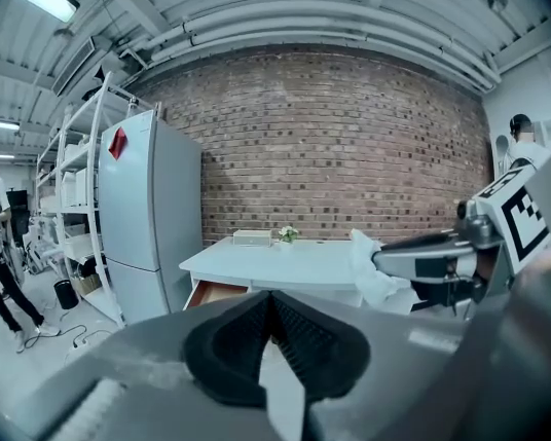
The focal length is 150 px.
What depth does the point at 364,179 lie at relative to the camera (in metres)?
1.05

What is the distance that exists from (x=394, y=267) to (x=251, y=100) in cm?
137.9

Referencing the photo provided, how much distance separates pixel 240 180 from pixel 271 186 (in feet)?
0.83

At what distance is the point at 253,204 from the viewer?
1161 millimetres

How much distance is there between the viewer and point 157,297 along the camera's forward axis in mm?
680

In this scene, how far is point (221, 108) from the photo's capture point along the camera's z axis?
3.455 ft

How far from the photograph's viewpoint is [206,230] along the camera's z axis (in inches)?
48.41

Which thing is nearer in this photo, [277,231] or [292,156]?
[292,156]

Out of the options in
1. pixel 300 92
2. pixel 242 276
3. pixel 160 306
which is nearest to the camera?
pixel 242 276

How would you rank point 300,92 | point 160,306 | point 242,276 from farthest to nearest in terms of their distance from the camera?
point 300,92 > point 160,306 > point 242,276

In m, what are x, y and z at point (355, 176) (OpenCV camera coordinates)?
(0.593, -0.321, 1.057)

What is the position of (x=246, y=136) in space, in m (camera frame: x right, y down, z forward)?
(-0.222, -0.651, 1.079)

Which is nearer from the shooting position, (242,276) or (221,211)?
(242,276)

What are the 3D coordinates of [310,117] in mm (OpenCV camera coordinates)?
(276, -769, 1013)

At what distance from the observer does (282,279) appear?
61.7 centimetres

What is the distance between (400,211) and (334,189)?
23.28 inches

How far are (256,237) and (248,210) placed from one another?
0.29 metres

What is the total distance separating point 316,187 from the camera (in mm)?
1097

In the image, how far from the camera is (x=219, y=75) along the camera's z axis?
1.00m

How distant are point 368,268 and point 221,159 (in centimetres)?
123.0

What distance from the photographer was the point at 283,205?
1142 millimetres

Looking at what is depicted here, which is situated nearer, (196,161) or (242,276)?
(242,276)

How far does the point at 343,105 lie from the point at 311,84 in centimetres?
30.2
